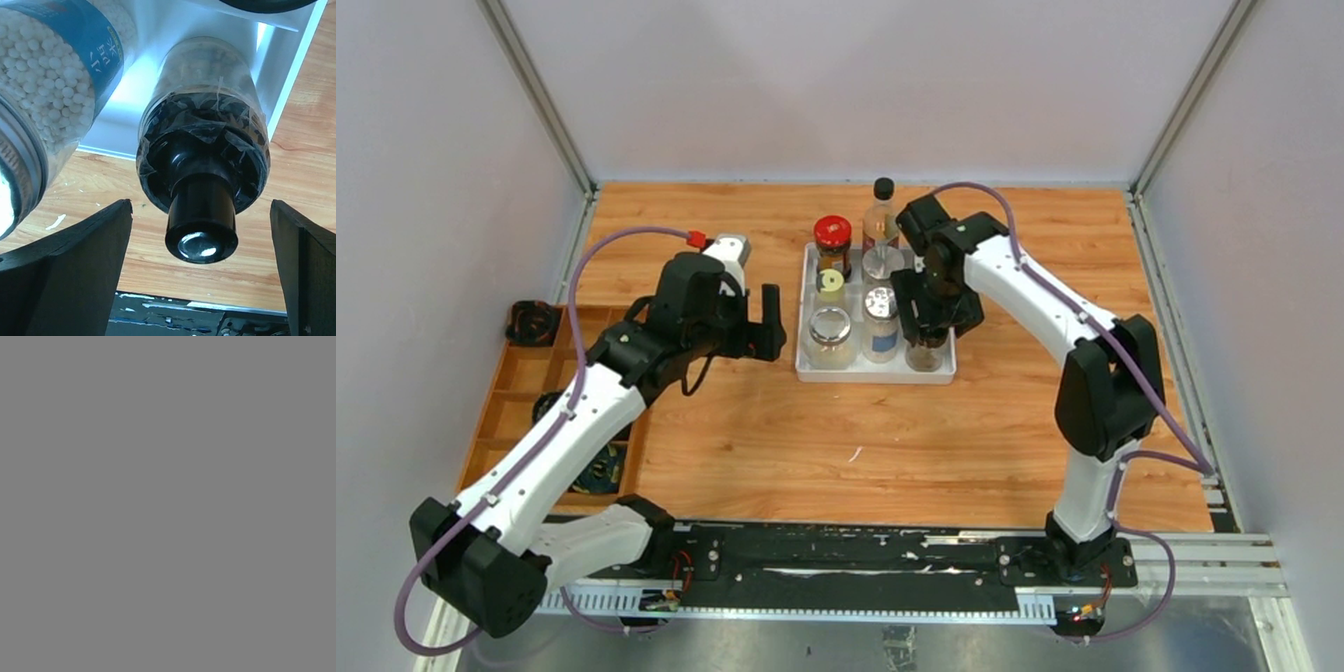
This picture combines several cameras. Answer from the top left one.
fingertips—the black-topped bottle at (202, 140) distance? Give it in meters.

I'd put it at 0.046 meters.

